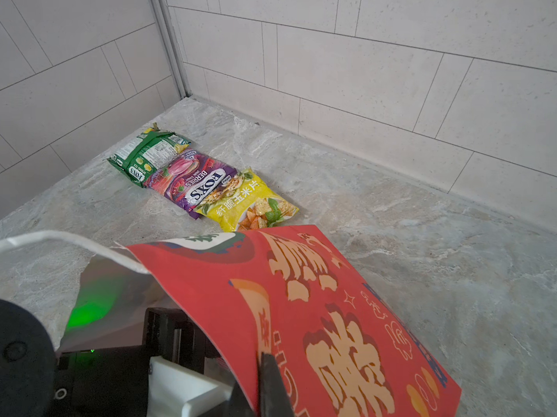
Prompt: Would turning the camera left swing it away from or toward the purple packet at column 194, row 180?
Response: toward

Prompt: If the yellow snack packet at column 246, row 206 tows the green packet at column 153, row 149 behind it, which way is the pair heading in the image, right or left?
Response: right

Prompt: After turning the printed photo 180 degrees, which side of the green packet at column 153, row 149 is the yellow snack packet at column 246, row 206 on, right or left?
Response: left

